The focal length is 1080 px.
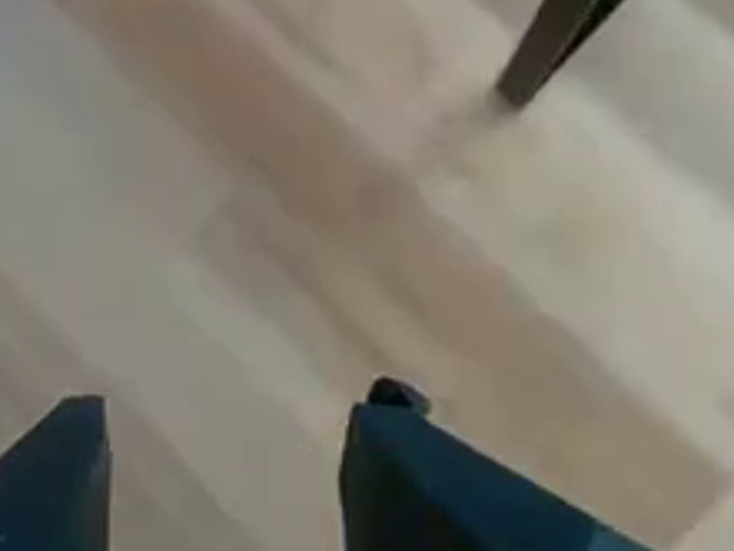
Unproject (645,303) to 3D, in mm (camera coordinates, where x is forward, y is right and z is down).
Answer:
(360, 83, 8)

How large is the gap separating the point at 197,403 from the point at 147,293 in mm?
39

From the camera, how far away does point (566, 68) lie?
1.200 feet

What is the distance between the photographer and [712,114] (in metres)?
0.368

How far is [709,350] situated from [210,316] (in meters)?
0.153

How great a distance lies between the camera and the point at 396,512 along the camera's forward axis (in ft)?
0.300

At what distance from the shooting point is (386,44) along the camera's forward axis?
1.185 ft

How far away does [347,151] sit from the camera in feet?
1.170

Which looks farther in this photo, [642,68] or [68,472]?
[642,68]

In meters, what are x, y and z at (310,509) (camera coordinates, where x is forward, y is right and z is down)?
(0.343, -0.019, 0.073)

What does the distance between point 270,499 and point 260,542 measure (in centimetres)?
1.4

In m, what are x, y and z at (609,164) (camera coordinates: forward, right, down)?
(0.363, 0.073, -0.035)

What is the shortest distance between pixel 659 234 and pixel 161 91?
16.4 centimetres

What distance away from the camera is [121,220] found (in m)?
0.348

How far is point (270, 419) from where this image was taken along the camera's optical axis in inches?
13.59

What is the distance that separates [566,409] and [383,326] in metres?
0.061

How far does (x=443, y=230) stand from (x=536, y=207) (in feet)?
0.098

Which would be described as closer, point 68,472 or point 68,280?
point 68,472

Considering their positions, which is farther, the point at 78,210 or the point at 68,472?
the point at 78,210

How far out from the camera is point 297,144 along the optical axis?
1.165 ft

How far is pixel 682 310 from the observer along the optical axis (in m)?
0.360
